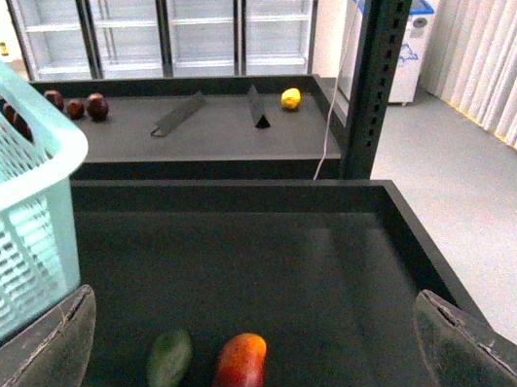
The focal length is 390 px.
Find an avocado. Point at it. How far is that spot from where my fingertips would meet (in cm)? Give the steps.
Where the fingertips would meet: pixel (252, 302), depth ≈ 10.0 cm
Avocado: pixel (168, 364), depth ≈ 49.2 cm
Ahead = object depth - fingertip depth = 49.2 - 10.0 = 39.2 cm
Right of the fingertips ≈ -7.6 cm
Down from the fingertips ≈ 16.7 cm
Straight-line distance = √(ahead² + right² + down²) = √(39.2² + (-7.6)² + 16.7²) = 43.3 cm
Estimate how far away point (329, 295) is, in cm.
64.5
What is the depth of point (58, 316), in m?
0.08
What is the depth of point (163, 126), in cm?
126.1
